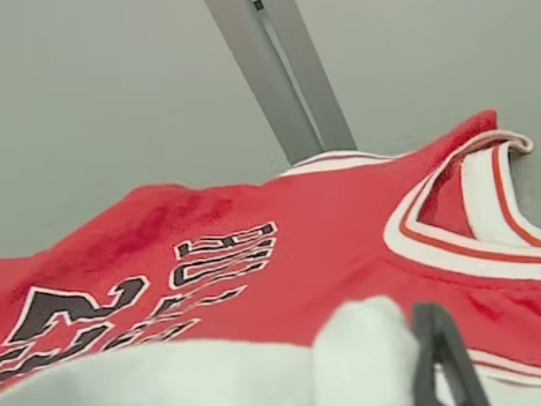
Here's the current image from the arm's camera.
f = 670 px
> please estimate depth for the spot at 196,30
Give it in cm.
67.3 centimetres.
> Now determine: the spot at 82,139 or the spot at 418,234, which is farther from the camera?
The spot at 82,139.
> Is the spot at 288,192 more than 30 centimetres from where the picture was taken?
Yep.
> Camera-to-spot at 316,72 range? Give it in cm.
66.7 centimetres.
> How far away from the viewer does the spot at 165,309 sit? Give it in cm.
32.0 centimetres.
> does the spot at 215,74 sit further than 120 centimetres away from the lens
Nope.
